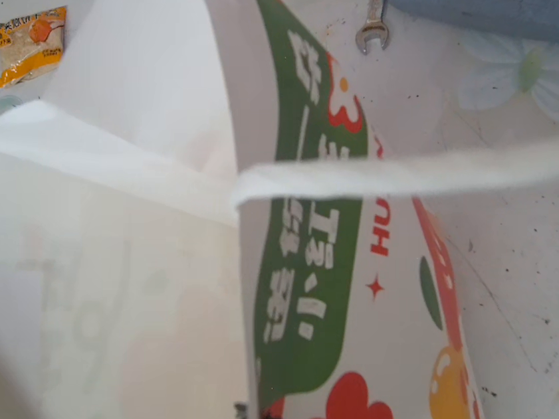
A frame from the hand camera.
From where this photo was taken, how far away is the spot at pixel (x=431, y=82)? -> Maybe 349mm.
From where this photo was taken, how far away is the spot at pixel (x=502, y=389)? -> Maybe 290mm.
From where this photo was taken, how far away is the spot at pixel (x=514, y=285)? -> Maybe 301mm.
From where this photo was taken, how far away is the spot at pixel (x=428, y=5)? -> Maybe 338mm.
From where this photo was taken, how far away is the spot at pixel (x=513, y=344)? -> Maybe 294mm.
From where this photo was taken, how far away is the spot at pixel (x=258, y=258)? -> Maybe 96mm.
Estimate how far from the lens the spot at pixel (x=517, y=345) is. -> Somewhere near 293mm.
